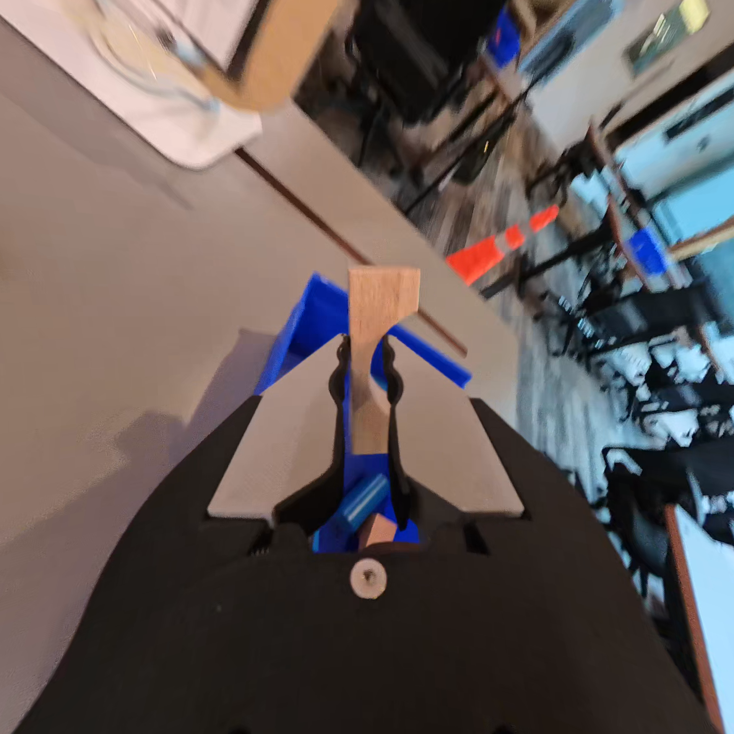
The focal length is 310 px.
What's the range from the camera to the wooden arch block seen at (377, 313)? Give it in centimeters. Number only. -> 12.9
Does the blue cylinder seen at (363, 500) appear deeper in the image than the point at (479, 203)? Answer yes or no. -> No
how far is it the blue cylinder seen at (363, 500) to the blue bin seen at (318, 318)
Give it in centimeters. Number only. -> 18.6
